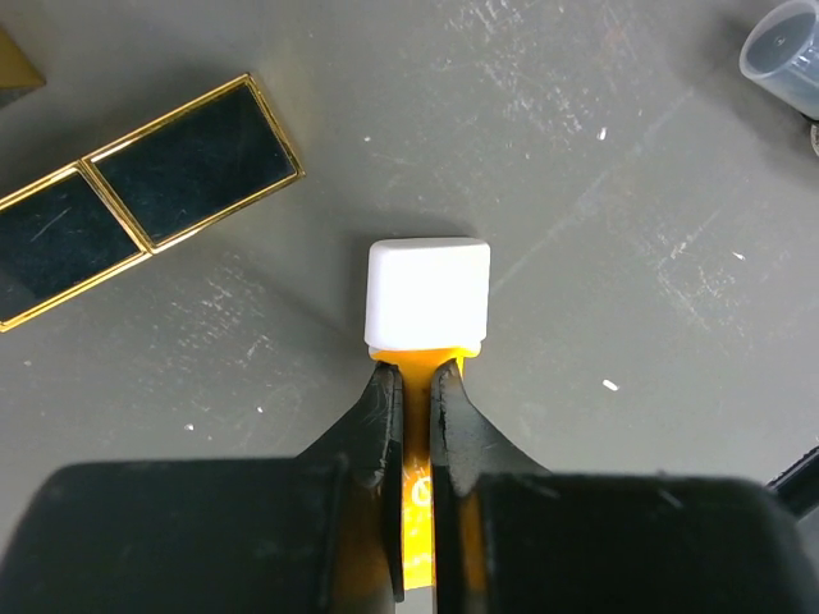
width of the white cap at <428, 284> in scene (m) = 0.032
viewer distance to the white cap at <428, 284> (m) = 0.132
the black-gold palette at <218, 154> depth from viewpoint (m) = 0.100
